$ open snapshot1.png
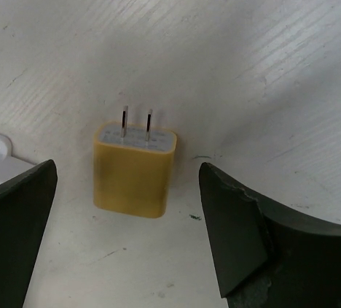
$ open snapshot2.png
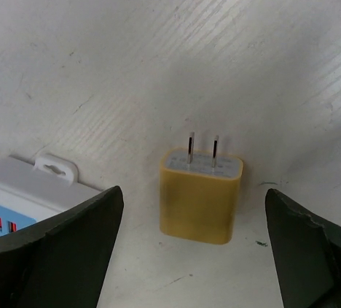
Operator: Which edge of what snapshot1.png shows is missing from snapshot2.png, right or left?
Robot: Right
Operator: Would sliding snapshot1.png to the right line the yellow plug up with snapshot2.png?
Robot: Yes
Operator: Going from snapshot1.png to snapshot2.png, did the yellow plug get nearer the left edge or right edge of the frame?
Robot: Right edge
